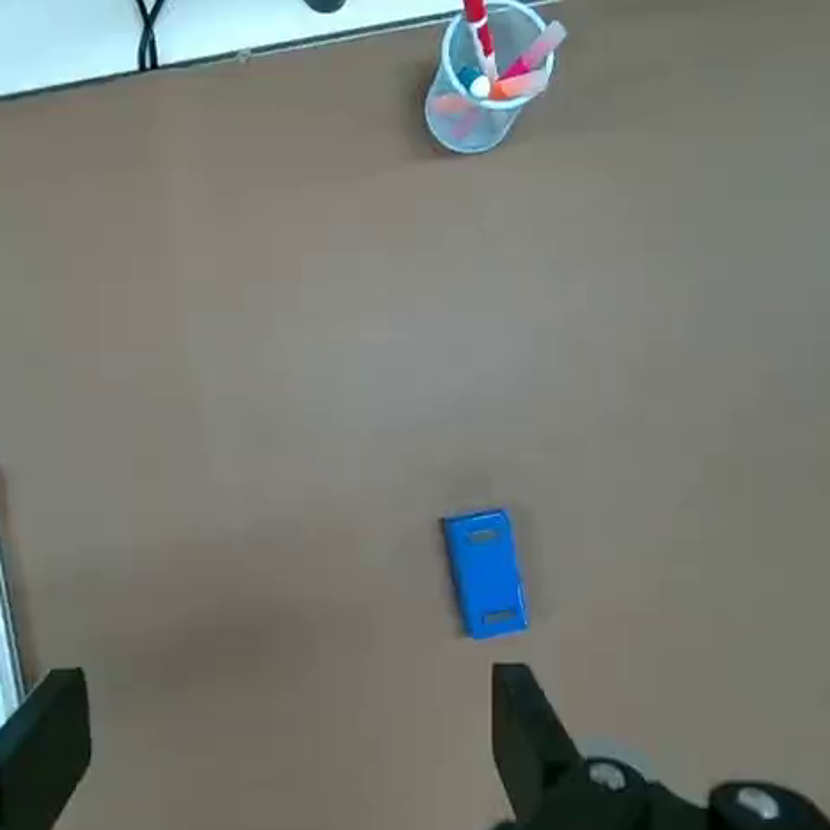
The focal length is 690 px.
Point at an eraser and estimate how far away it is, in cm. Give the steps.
Pixel: (483, 570)
Edge pixels: (474, 511), (498, 638)
Size in pixels = √((498 − 474)² + (638 − 511)²) = 129 px
Actual size ≈ 11.6 cm
Distance = focal length × actual size ÷ size in pixels = 690 × 11.6 ÷ 129 = 62.0 cm
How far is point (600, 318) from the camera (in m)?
0.635
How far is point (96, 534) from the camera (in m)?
0.627
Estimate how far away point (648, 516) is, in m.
0.635
